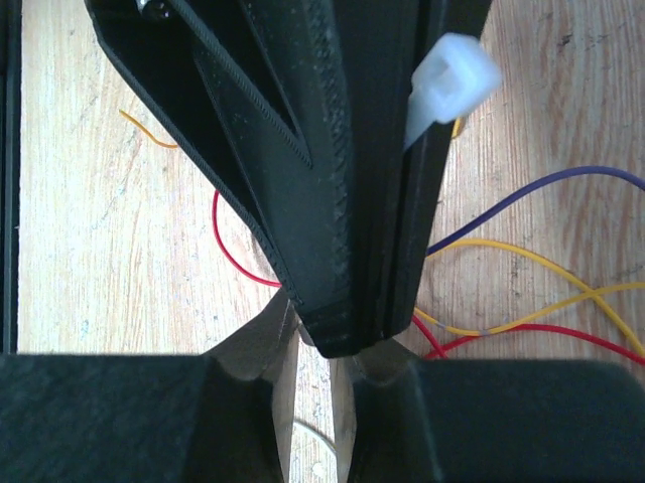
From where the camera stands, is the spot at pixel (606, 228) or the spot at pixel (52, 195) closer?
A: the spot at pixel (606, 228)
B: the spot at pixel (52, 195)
A

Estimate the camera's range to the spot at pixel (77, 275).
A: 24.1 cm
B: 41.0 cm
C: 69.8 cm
A

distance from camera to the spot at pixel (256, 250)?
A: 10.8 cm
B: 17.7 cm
B

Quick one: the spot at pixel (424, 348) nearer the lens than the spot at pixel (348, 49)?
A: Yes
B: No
B

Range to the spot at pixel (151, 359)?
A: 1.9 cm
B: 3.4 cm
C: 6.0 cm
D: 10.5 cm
B

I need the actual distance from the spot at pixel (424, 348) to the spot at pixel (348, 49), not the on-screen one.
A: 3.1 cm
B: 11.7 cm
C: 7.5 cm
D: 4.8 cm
B

